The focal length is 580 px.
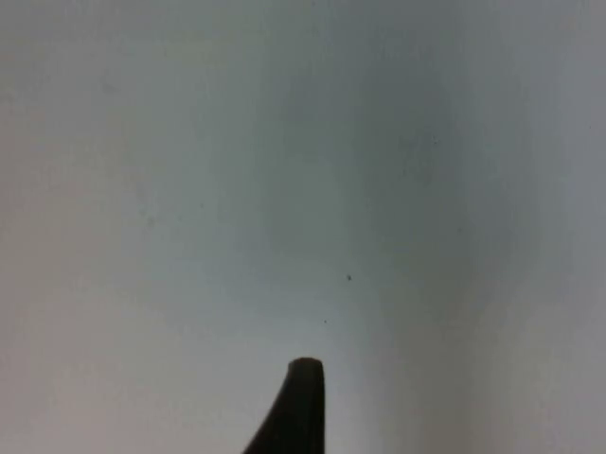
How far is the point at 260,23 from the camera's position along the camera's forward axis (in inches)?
12.86

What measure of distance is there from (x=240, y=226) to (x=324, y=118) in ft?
0.249

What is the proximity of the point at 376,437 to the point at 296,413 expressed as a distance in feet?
0.769

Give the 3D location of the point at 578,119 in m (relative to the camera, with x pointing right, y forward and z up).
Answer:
(0.148, 0.313, 0.067)

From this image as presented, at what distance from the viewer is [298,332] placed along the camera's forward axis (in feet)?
1.033

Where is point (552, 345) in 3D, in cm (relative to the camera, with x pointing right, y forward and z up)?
(13.2, 30.7, -5.4)

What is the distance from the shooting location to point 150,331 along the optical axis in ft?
1.049

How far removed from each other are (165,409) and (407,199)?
0.575 feet

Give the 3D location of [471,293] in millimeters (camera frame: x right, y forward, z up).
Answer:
(91, 311, -27)

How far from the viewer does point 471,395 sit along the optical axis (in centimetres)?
30.8

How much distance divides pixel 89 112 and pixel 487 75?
8.75 inches

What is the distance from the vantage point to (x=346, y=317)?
1.030 ft

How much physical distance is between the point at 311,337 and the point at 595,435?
0.156 m

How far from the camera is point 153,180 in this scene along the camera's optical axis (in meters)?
0.325

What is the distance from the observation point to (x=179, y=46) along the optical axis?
1.078 feet

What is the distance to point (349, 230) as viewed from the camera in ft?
1.039

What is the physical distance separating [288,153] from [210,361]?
12.3 cm

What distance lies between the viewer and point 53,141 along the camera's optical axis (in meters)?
0.330
